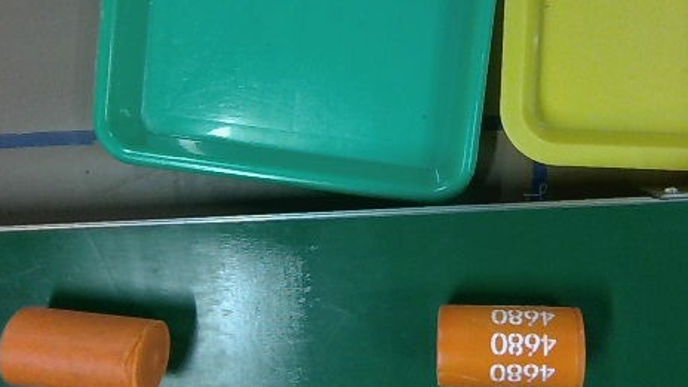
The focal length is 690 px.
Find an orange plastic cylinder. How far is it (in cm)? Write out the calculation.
Location: (491, 347)
Opposite edges: (438, 345), (585, 348)
Apparent size = sqrt((585 - 438)^2 + (348 - 345)^2) = 147 px
Real size ≈ 8.2 cm
Depth = focal length * real size / apparent size = 690 * 8.2 / 147 = 38.5 cm
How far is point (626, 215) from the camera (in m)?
0.40
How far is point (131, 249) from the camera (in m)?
0.41
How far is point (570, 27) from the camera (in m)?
0.46
